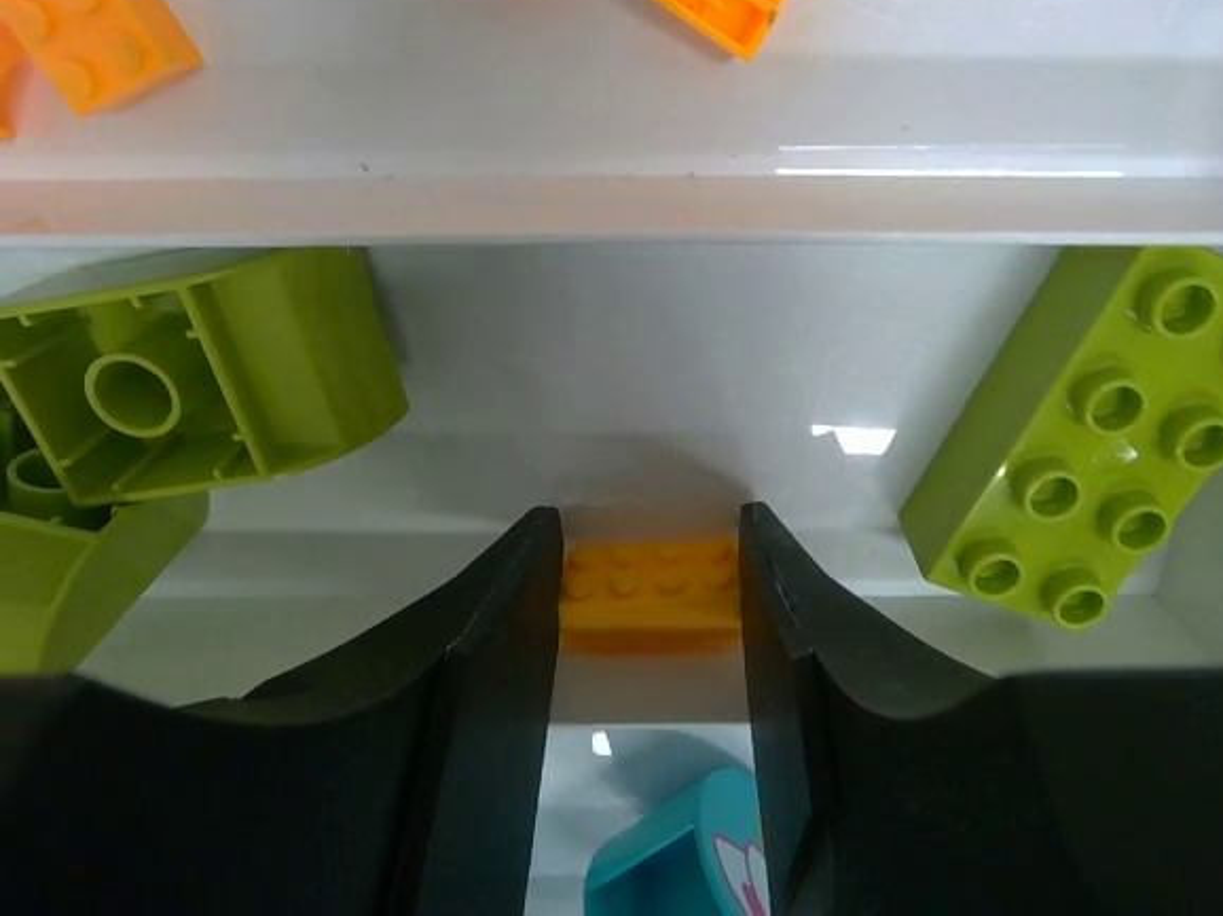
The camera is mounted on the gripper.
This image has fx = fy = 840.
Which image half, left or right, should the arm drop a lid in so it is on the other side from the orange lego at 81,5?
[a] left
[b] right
b
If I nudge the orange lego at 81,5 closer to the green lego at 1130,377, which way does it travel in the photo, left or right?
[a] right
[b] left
a
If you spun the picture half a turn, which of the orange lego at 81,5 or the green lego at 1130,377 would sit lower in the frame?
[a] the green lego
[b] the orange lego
b
